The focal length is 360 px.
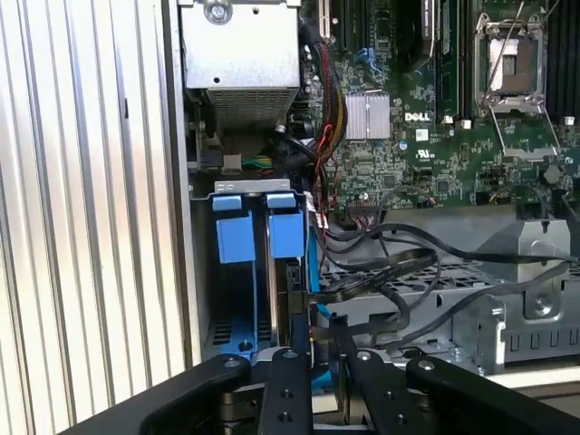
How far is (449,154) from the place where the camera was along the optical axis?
1.214 feet

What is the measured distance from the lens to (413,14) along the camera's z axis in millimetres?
296

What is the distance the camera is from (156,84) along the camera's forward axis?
34.1 cm

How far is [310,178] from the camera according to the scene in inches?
12.02

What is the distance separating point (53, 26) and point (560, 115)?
0.506 meters

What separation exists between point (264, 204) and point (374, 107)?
0.190m

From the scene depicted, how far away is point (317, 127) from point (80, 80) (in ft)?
0.739

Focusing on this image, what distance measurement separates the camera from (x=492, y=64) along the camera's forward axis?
0.364 meters

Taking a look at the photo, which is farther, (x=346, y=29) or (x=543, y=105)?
(x=543, y=105)

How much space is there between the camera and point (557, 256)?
292mm

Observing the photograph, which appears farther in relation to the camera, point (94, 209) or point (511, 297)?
point (94, 209)

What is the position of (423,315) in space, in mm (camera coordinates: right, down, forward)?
(111, 77, 296)

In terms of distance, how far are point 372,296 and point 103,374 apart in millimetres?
275

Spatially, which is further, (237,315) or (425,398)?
(237,315)

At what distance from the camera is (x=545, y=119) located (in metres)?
0.375

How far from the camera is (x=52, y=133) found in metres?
0.328

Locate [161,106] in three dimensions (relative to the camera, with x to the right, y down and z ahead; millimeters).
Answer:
(-123, -112, 345)

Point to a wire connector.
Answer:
[301, 329]
